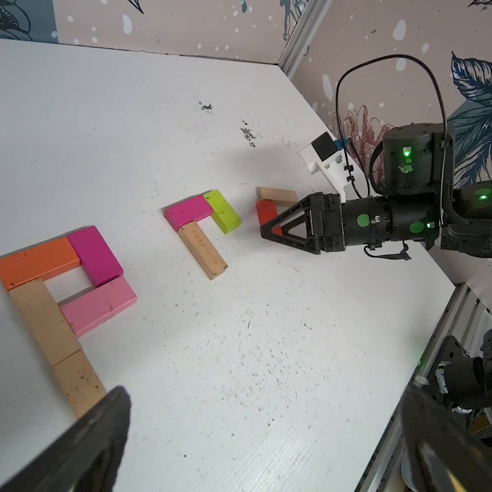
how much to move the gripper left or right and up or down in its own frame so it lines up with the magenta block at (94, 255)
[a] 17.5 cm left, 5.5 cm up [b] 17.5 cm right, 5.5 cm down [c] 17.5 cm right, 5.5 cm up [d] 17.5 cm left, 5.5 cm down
[d]

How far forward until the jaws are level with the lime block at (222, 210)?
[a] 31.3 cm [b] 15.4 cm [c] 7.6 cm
[a]

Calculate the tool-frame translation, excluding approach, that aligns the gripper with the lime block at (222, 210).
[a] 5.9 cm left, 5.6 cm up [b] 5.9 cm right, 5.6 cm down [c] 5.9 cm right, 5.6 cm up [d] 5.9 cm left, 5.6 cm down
[d]

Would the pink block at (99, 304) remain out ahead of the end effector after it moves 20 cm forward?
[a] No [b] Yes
[a]

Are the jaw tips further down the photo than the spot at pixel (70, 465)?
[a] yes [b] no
[b]

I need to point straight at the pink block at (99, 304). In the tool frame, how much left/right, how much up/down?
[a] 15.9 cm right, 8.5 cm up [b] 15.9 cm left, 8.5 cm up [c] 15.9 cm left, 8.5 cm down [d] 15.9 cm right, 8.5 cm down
[c]

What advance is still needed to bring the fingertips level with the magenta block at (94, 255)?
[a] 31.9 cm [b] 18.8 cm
[b]

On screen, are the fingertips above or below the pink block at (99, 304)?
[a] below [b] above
[a]

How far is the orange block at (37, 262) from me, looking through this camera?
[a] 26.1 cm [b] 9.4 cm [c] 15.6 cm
[a]

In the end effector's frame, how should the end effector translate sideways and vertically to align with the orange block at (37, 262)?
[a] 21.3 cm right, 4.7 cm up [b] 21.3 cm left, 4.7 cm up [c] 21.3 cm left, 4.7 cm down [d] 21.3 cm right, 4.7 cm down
[c]

